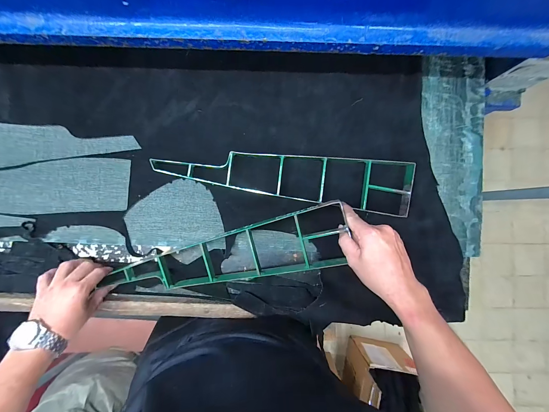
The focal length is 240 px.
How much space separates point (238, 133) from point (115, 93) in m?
0.258

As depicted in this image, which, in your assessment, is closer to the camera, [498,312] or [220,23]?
[220,23]

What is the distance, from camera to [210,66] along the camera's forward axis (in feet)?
1.570

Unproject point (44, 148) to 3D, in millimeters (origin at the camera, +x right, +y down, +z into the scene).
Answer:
(-463, -116, 484)

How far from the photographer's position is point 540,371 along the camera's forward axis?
1508 millimetres

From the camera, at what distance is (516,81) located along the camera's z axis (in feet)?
1.576

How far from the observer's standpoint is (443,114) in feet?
1.561

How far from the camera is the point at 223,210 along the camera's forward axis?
0.480 metres

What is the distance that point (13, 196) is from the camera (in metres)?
0.477

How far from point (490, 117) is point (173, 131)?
73.47 inches

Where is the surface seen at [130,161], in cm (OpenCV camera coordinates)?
(-28.5, -8.8, 47.7)

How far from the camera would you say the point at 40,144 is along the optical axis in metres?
0.484

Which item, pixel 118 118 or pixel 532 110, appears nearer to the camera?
pixel 118 118

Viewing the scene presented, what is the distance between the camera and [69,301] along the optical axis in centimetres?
38.8

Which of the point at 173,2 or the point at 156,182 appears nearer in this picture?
the point at 173,2

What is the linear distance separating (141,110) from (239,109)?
0.642 ft

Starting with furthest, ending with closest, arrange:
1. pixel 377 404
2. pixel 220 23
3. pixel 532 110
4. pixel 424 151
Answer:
pixel 532 110, pixel 377 404, pixel 424 151, pixel 220 23

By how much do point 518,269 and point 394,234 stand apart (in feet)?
6.057

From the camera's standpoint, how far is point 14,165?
0.485m

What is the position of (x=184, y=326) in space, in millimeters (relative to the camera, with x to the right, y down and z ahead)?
(-182, 242, 485)

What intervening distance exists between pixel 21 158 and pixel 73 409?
1.057m

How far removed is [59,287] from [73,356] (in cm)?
138.2

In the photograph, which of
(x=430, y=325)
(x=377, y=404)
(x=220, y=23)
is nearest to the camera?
(x=430, y=325)
